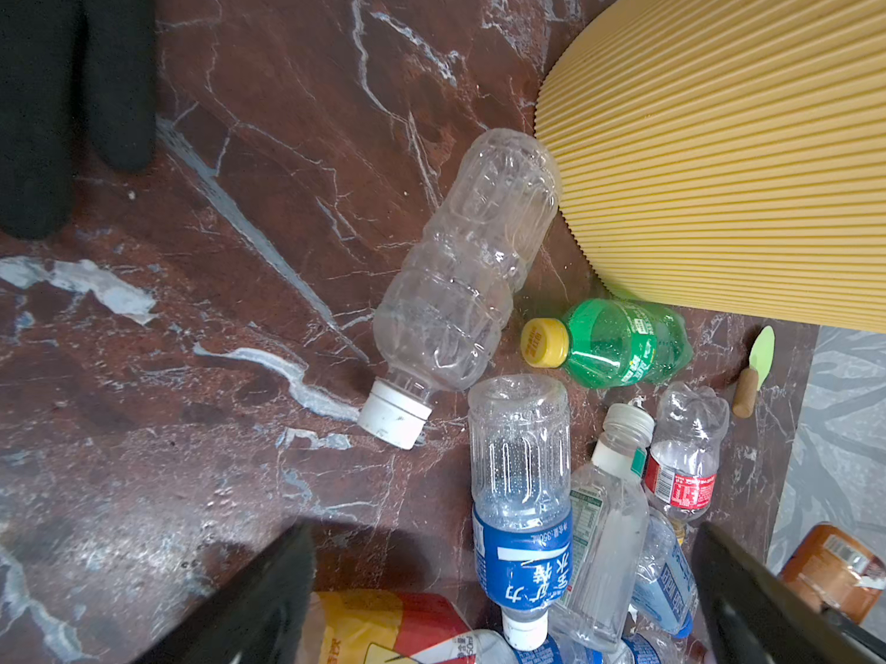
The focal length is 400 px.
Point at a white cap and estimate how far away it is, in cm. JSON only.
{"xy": [394, 415], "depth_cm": 18.5}
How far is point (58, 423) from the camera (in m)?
0.149
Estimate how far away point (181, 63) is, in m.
0.164
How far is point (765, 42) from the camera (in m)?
0.165
